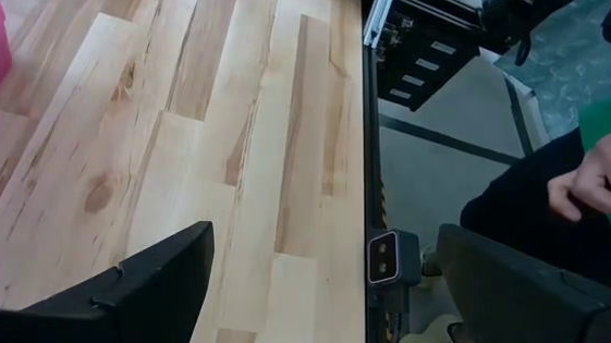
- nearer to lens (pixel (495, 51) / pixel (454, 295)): pixel (454, 295)
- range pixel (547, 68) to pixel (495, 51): 1.973 meters
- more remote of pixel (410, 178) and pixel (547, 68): pixel (547, 68)
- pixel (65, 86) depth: 0.331 meters
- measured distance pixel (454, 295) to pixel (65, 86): 0.374 meters
